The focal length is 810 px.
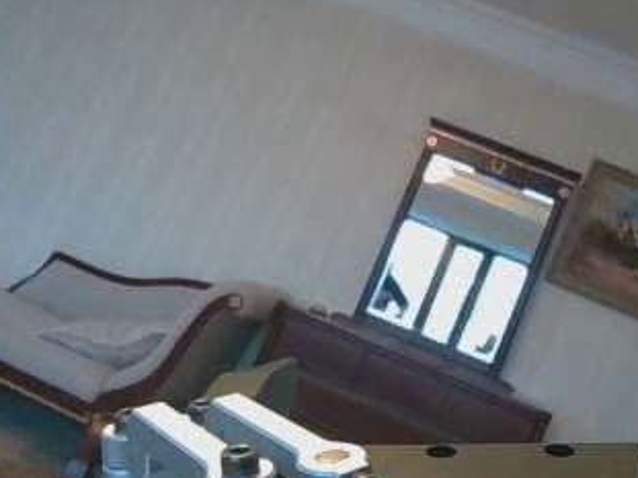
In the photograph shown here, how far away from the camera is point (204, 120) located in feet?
12.893

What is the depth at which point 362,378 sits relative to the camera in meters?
3.169

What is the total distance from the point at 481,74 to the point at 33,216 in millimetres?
2206

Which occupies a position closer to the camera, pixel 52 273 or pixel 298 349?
pixel 298 349

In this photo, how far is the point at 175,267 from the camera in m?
3.871

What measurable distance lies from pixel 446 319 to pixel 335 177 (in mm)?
828

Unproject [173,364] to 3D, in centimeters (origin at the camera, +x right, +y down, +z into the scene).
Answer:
(-51.4, 44.9, 307.0)

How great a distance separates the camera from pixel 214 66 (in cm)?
395.0

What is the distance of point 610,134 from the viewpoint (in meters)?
3.548

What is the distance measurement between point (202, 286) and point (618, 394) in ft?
6.282

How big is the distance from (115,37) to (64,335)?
5.154 ft

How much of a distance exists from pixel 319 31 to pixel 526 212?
4.312 ft

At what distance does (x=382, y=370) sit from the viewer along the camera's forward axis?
10.359 ft

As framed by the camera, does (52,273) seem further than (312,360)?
Yes

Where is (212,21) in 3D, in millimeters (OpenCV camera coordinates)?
(-508, -1059, 3978)

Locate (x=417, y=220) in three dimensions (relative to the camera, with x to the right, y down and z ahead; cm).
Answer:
(45.1, -8.5, 365.3)

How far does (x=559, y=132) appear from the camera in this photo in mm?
3595

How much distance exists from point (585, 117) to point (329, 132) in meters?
1.196

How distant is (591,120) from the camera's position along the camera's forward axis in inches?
140.59

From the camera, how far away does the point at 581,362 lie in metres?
3.465

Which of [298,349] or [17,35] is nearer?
[298,349]
